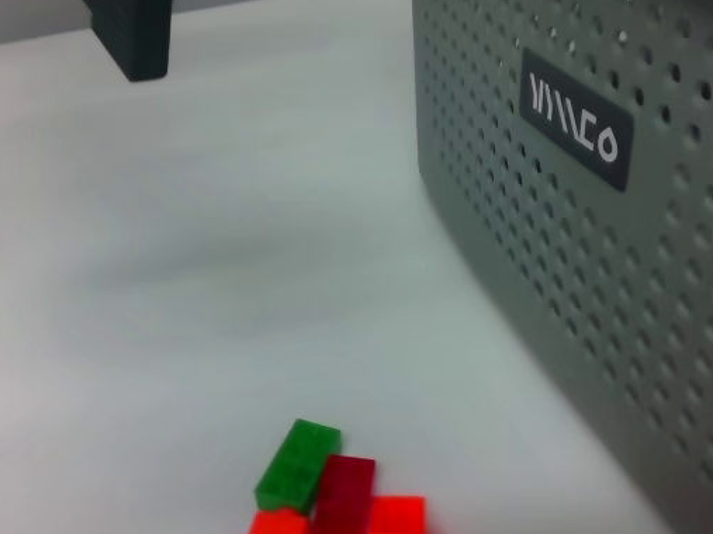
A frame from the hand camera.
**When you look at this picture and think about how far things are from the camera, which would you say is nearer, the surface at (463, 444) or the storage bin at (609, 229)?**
The storage bin at (609, 229), it seems.

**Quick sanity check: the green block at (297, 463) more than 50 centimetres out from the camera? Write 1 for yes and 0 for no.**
0

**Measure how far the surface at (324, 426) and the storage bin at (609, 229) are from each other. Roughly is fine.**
approx 11 centimetres

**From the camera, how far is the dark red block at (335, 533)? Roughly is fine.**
Roughly 25 centimetres from the viewpoint.

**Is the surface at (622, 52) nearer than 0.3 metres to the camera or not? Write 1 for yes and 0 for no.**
1

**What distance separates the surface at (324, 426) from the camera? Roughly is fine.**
Maybe 28 centimetres.

